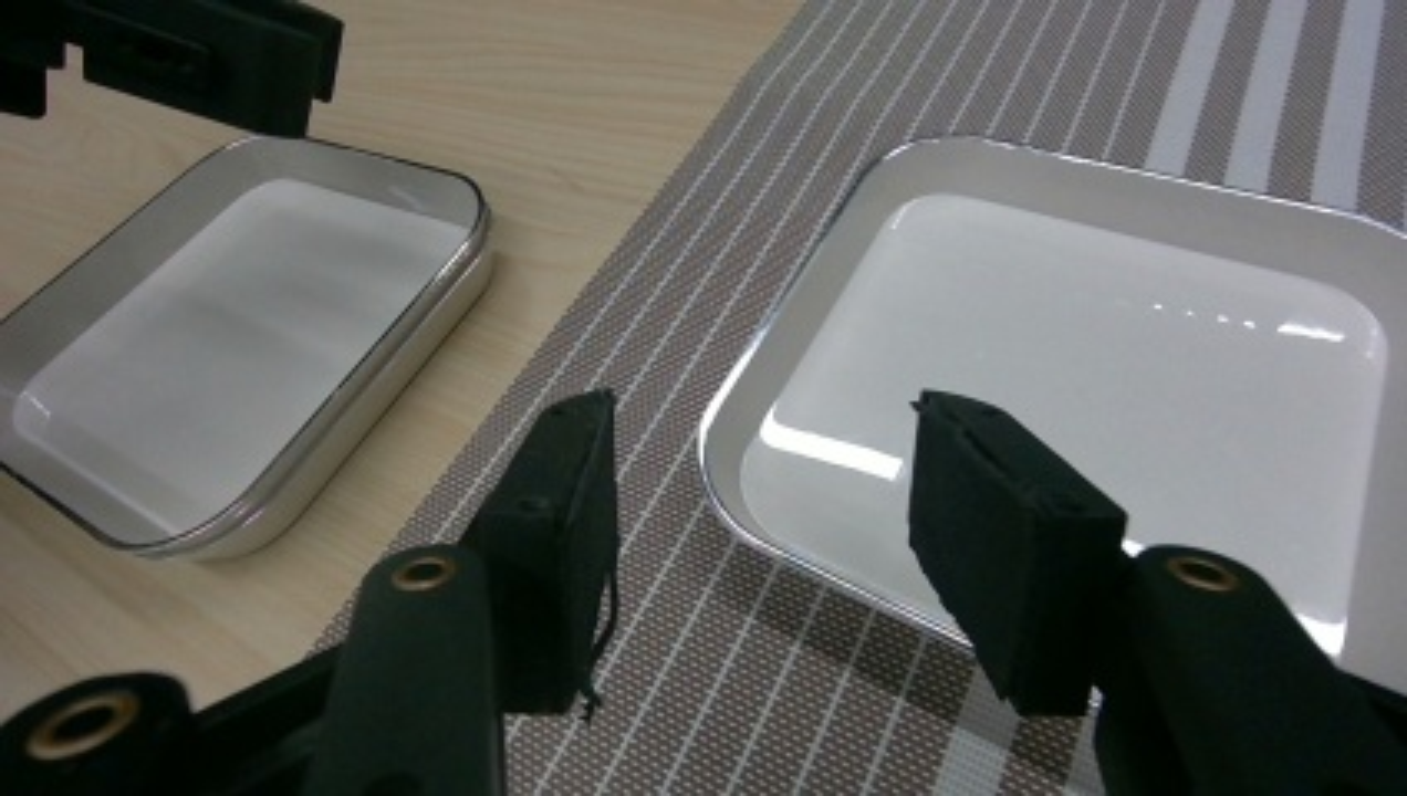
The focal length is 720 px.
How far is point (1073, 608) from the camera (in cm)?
6.4
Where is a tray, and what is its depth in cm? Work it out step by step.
Position in the image: (214, 356)
Edges: (70, 516), (366, 154)
Size in the image = √((366 − 70)² + (516 − 154)²) = 468 px
Real size ≈ 15.3 cm
Distance from the camera = focal length × real size / size in the image = 720 × 15.3 / 468 = 23.5 cm
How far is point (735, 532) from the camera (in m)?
0.17
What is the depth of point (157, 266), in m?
0.28
